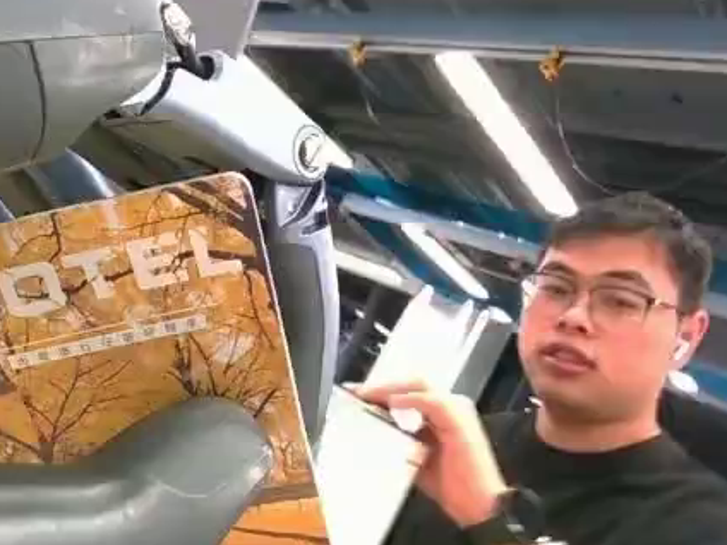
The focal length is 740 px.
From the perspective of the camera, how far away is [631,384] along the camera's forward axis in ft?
2.477

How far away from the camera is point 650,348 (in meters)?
0.748

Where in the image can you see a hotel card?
(120, 364)

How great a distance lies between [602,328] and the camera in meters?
0.741

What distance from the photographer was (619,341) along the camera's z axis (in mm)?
742

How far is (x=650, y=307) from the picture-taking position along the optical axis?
737mm

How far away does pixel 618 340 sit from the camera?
742 millimetres
